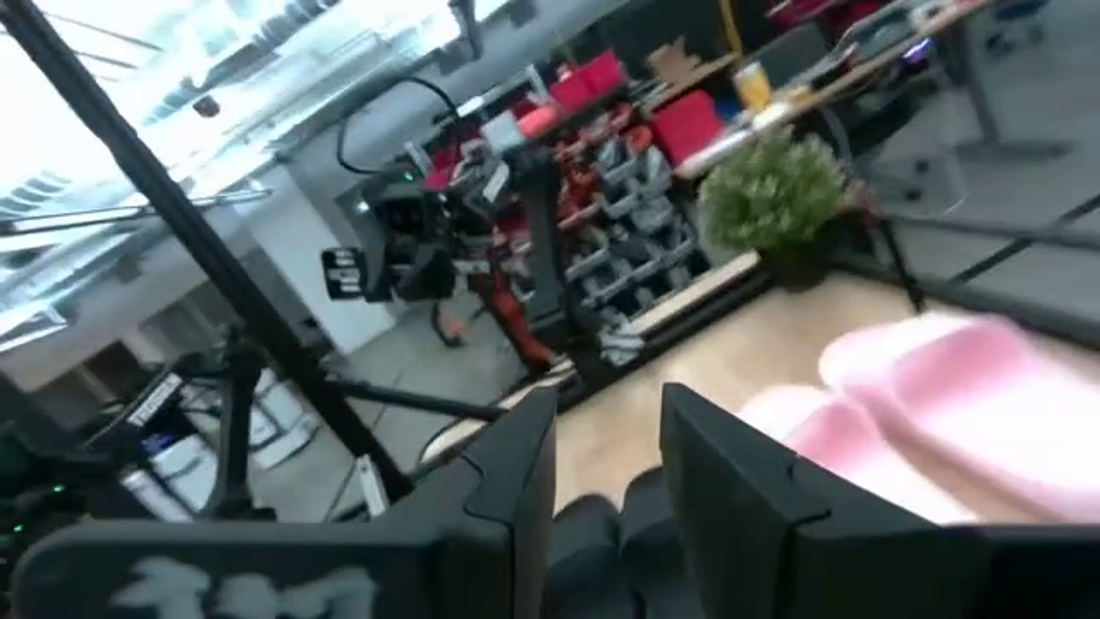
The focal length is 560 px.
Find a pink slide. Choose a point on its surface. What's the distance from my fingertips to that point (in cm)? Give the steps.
Where the fingertips would meet: at (604, 406), depth ≈ 10.9 cm
Pink slide: at (959, 389), depth ≈ 38.8 cm
Forward = object depth - fingertip depth = 38.8 - 10.9 = 27.9 cm
Right of the fingertips ≈ 27.9 cm
Down from the fingertips ≈ 3.6 cm
Total distance = √(forward² + right² + down²) = √(27.9² + 27.9² + 3.6²) = 39.6 cm
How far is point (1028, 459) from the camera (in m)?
0.31
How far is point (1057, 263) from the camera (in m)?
1.71
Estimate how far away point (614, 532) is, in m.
0.42
